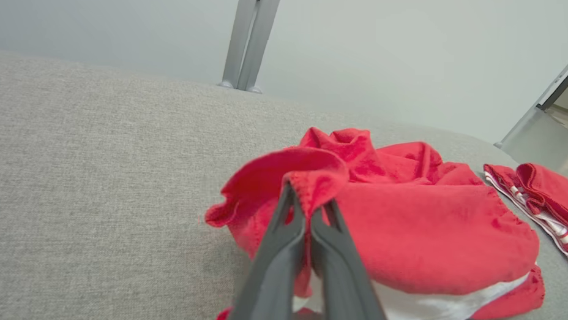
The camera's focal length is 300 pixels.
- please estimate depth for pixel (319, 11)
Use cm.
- approximately 63.0 cm
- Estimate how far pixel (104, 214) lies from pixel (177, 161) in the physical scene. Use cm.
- approximately 6.8 cm
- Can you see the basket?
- no
